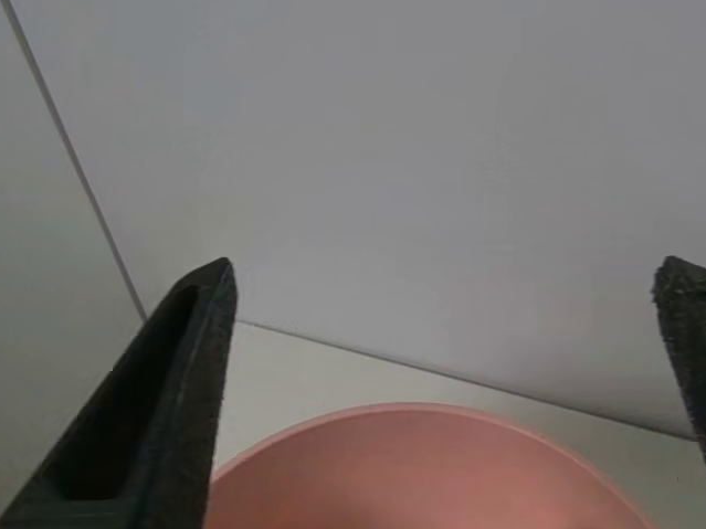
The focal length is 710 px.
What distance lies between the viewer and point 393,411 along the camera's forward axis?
0.213 meters

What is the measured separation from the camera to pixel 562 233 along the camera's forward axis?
23.4 cm

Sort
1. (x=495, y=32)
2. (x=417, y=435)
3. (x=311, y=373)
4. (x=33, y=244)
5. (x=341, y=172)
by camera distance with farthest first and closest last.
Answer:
(x=33, y=244) > (x=311, y=373) > (x=341, y=172) > (x=417, y=435) > (x=495, y=32)

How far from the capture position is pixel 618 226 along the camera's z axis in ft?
0.734

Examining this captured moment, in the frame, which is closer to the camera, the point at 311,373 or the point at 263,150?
the point at 263,150

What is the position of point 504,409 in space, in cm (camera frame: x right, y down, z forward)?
(6.6, 6.2, 30.1)

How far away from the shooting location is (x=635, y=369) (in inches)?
10.51

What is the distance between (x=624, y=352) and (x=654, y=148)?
0.304ft

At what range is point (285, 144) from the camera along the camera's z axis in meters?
0.250

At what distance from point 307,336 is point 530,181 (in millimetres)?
143

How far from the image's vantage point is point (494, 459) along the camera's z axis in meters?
0.212

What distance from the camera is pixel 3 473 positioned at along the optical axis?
2.150 feet

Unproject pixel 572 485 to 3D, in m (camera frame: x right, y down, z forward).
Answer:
(0.063, 0.063, 0.198)

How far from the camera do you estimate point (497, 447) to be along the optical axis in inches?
8.24

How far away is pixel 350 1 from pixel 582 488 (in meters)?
0.152

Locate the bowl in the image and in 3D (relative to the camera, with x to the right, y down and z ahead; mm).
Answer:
(406, 465), at (17, 64, 223)

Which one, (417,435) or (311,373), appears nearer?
(417,435)

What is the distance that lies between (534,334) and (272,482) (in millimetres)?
119
